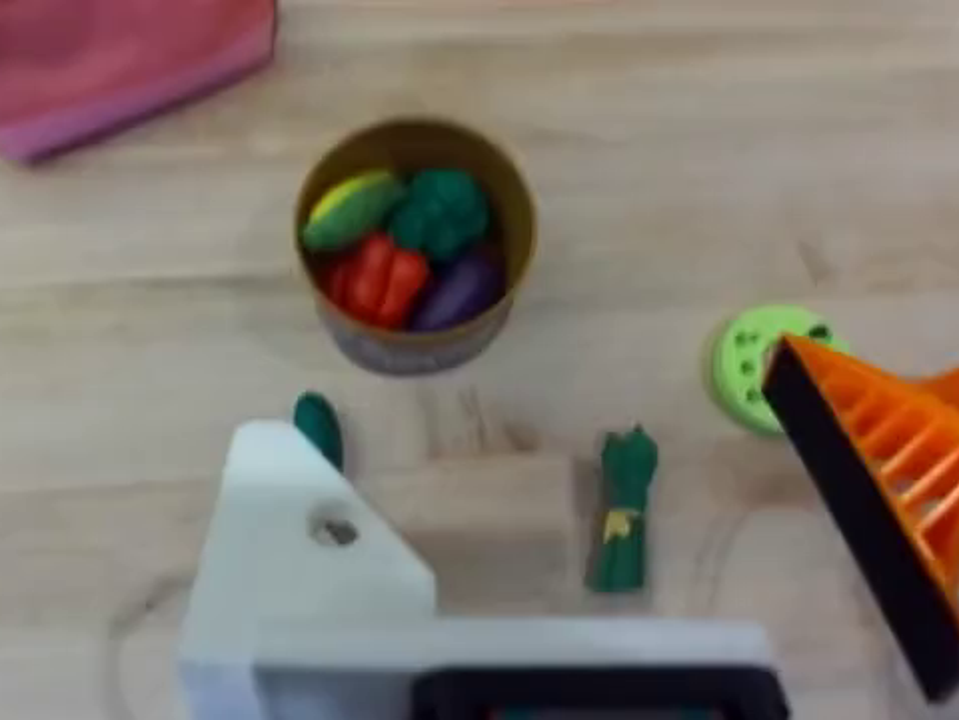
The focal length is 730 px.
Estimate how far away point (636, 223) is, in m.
0.541
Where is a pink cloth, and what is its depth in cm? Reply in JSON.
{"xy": [94, 71], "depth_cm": 50.9}
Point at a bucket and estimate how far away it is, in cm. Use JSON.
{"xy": [418, 241], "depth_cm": 45.8}
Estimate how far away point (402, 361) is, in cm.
46.5
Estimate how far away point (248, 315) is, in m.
0.507
